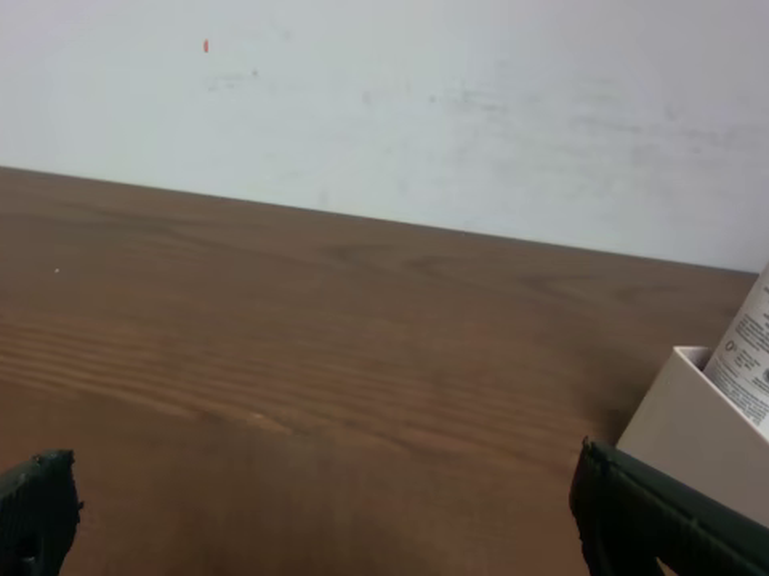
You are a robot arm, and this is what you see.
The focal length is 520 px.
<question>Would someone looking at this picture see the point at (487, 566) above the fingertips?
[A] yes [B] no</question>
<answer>B</answer>
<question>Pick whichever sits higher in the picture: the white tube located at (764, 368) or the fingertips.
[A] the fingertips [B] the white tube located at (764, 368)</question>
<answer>B</answer>
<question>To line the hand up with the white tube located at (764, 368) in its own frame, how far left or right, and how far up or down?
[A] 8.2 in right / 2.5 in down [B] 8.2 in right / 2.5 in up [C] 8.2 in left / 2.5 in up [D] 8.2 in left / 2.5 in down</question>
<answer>A</answer>
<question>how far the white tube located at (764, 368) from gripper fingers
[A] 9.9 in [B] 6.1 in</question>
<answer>A</answer>
